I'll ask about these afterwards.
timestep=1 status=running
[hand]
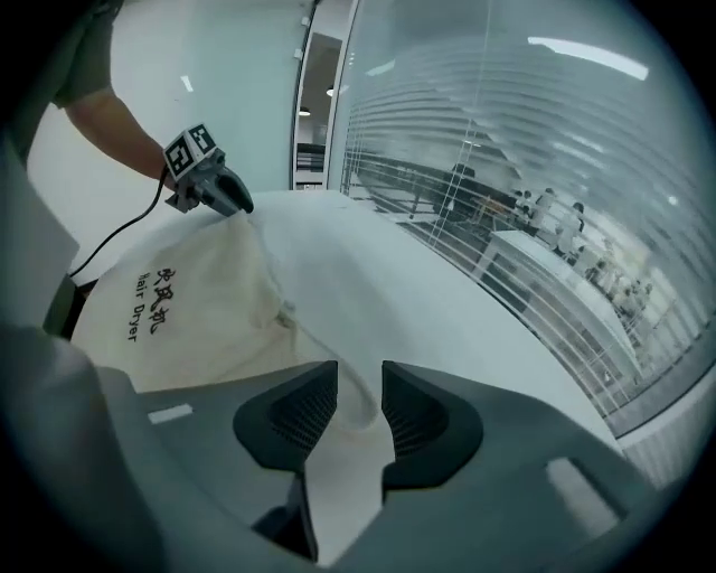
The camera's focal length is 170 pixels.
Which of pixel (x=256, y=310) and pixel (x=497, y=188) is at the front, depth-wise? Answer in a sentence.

Of pixel (x=256, y=310) and pixel (x=497, y=188), the camera is closer to pixel (x=256, y=310).

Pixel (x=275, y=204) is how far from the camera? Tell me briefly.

Pixel (x=275, y=204) lies at roughly 416 mm from the camera.

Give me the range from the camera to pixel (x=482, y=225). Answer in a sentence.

Relative to the camera, pixel (x=482, y=225) sits at a depth of 248 mm.

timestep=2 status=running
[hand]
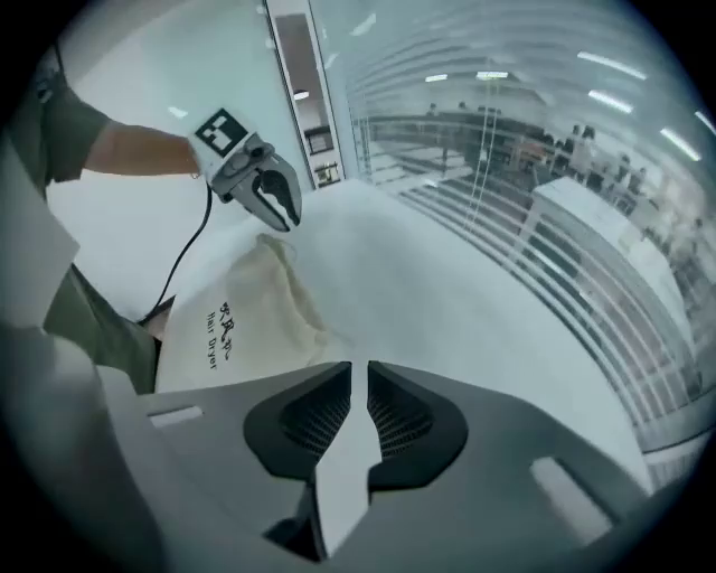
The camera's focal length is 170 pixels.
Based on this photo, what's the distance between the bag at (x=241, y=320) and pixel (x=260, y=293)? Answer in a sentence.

In the real scene, the bag at (x=241, y=320) and pixel (x=260, y=293) are separated by 56 mm, point to point.

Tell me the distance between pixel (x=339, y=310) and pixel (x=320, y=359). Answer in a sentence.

Measured point to point, pixel (x=339, y=310) and pixel (x=320, y=359) are 72 mm apart.

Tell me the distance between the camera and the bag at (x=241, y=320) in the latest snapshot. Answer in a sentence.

The distance between the lens and the bag at (x=241, y=320) in the latest snapshot is 235 mm.

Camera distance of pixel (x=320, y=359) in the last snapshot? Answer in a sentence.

The distance from the camera to pixel (x=320, y=359) in the last snapshot is 190 mm.

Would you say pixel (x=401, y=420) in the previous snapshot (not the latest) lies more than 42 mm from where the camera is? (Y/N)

Y

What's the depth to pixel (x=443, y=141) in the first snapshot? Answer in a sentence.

Looking through the camera, pixel (x=443, y=141) in the first snapshot is about 260 mm away.

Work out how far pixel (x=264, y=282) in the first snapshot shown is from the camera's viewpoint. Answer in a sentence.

Pixel (x=264, y=282) in the first snapshot shown is at a depth of 197 mm.

